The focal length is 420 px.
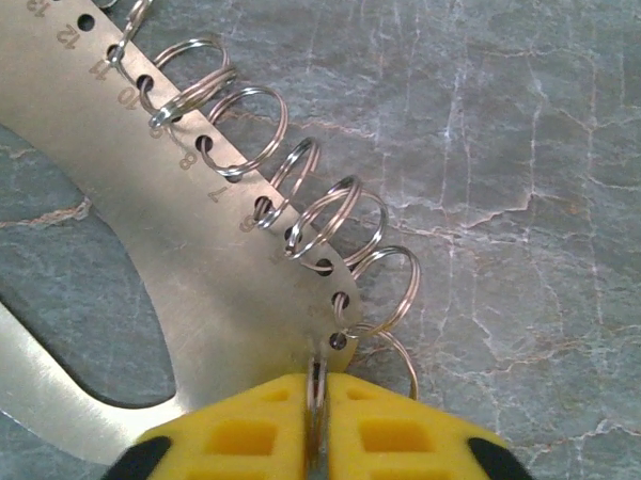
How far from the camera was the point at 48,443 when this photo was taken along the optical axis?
97 mm

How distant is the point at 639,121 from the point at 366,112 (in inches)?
2.71

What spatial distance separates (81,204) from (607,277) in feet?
0.424

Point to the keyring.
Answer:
(264, 212)

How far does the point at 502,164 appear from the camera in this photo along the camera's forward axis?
10.2 cm

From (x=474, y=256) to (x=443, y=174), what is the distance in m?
0.021

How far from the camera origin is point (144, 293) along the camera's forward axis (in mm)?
99

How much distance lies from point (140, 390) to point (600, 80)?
136 mm

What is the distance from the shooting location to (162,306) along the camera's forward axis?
98 millimetres

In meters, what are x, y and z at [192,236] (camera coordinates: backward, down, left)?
(-0.099, -0.001, 0.030)

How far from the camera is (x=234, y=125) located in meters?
0.100

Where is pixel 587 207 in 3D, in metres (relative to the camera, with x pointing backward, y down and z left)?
(-0.103, -0.008, -0.066)

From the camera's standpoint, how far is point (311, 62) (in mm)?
101

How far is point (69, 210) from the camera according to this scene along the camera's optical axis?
3.87 inches

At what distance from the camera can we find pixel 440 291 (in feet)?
0.332

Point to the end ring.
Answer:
[316,381]
